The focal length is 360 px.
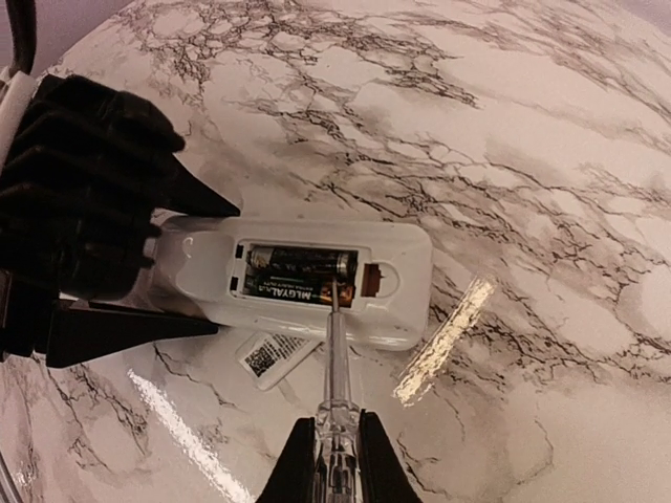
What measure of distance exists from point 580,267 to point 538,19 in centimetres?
25.3

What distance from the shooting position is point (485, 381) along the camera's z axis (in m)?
0.136

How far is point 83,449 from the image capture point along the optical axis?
14.3 centimetres

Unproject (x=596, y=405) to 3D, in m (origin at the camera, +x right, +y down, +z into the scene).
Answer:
(0.120, 0.070, 0.120)

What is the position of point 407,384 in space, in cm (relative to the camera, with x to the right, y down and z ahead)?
(3.3, 5.6, 14.1)

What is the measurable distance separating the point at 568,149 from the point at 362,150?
12.8 centimetres

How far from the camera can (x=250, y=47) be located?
0.890ft

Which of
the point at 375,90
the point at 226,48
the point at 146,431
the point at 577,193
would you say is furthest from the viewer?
the point at 226,48

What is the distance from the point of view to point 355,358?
0.491ft

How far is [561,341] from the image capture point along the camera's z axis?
0.137 meters

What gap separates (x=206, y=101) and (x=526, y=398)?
274 millimetres

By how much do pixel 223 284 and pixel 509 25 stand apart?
305mm

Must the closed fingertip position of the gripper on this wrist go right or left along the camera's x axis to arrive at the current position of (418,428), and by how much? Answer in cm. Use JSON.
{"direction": "right", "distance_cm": 3.5}

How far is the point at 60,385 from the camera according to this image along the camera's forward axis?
0.529 feet

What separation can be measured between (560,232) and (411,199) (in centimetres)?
8.1

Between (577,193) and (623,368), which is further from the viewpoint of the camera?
(577,193)

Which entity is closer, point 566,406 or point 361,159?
point 566,406

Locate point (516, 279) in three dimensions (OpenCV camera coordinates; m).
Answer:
(0.088, 0.014, 0.153)

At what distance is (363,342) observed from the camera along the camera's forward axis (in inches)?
5.23

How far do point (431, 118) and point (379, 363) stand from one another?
14.5cm

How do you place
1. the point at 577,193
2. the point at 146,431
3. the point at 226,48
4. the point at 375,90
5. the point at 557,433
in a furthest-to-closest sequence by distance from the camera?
the point at 226,48, the point at 375,90, the point at 577,193, the point at 146,431, the point at 557,433

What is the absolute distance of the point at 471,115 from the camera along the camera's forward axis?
201 millimetres

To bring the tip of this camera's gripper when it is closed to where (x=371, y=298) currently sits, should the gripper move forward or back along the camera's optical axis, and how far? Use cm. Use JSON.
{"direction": "forward", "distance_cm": 3.5}

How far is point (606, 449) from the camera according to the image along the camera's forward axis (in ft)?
0.361

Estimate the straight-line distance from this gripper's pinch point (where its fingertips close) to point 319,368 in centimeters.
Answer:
5.6

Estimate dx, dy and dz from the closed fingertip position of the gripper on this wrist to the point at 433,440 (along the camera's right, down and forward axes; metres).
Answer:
(0.041, 0.027, 0.035)

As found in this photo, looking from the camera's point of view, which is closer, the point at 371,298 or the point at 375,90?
the point at 371,298
